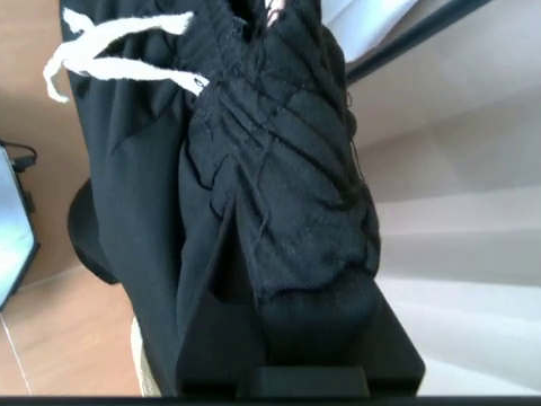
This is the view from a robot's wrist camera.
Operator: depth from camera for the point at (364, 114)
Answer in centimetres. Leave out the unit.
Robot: 79.5
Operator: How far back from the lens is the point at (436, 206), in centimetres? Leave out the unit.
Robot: 73.7
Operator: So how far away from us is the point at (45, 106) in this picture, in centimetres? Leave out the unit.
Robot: 102.2
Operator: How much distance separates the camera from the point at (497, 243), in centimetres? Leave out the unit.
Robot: 65.9
